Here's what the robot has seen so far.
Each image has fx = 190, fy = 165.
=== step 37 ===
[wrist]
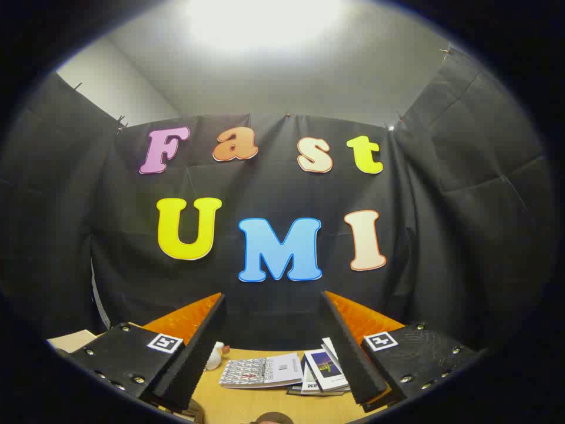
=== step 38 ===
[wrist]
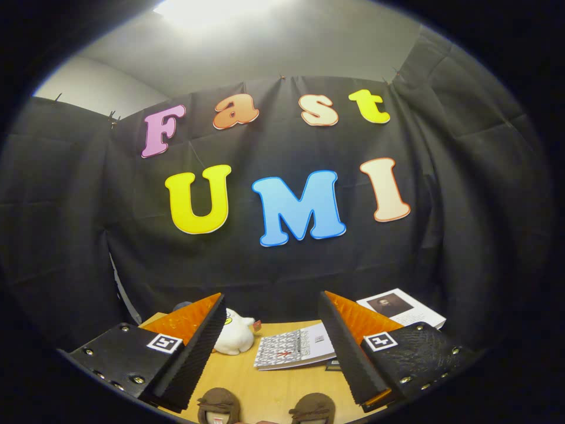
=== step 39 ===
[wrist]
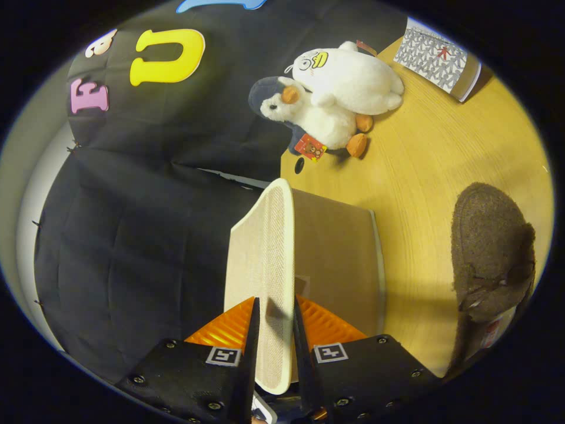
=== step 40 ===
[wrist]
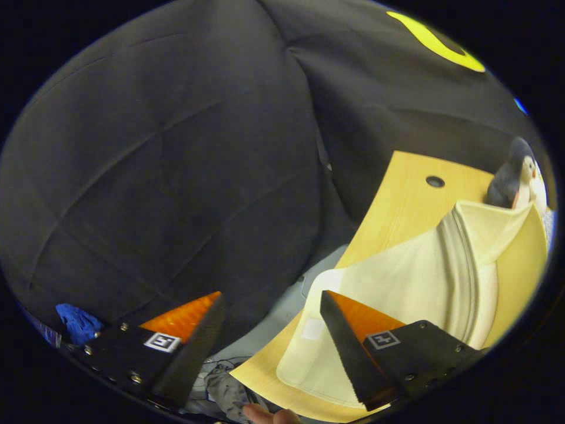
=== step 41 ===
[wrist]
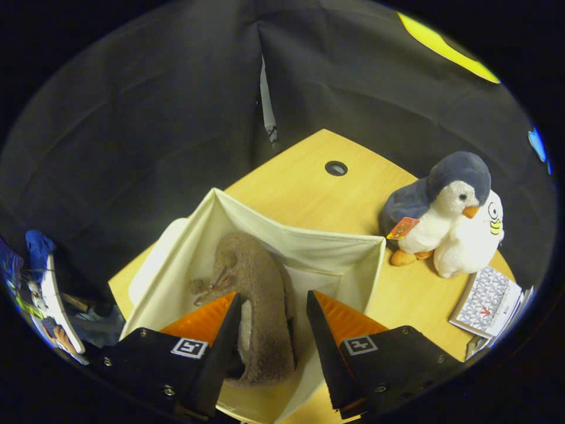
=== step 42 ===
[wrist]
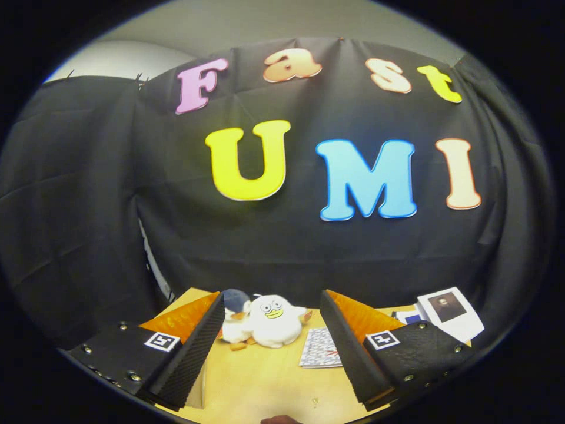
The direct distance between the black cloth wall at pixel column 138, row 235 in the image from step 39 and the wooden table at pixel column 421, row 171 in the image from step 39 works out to one hundred four centimetres.
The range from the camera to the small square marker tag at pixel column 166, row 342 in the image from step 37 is six centimetres.
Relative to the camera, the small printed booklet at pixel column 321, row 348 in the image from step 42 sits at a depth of thirty-nine centimetres.
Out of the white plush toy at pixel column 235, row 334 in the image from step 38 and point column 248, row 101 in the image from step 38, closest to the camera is the white plush toy at pixel column 235, row 334 in the image from step 38.
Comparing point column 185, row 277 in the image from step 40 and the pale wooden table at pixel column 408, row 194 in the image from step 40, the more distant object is point column 185, row 277 in the image from step 40.
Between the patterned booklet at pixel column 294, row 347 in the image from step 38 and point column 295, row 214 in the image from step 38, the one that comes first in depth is the patterned booklet at pixel column 294, row 347 in the image from step 38.
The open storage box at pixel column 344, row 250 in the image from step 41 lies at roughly eighteen centimetres from the camera.
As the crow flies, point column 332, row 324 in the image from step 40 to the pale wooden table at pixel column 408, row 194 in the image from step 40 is forty-three centimetres.
